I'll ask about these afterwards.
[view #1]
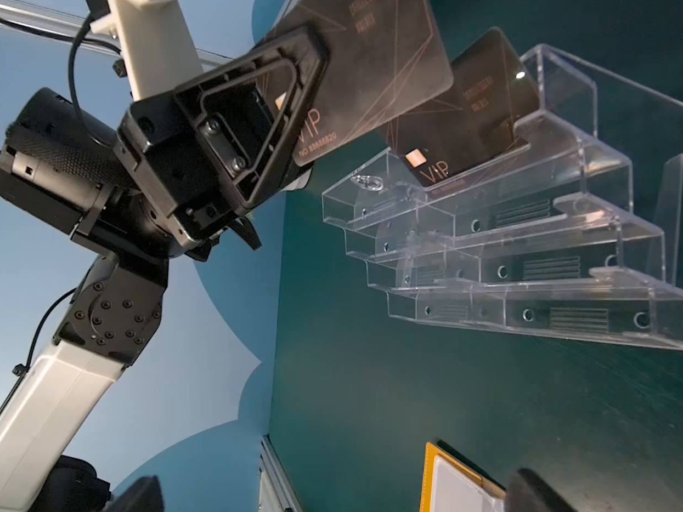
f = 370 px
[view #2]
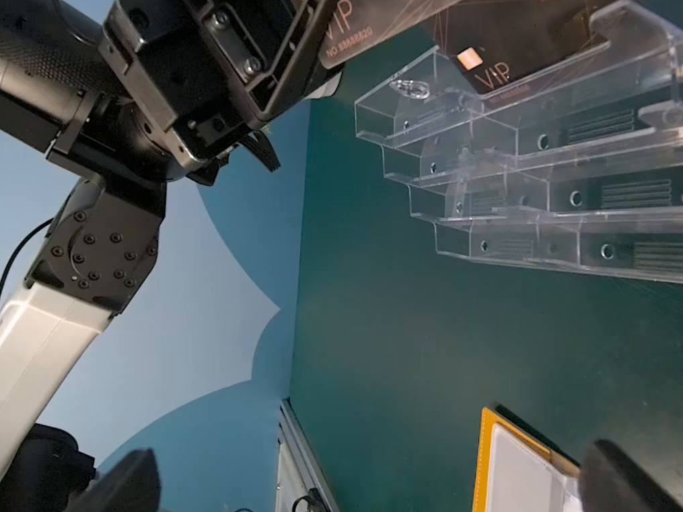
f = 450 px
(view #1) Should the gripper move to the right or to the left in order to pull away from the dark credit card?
left

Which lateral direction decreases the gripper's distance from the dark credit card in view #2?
right

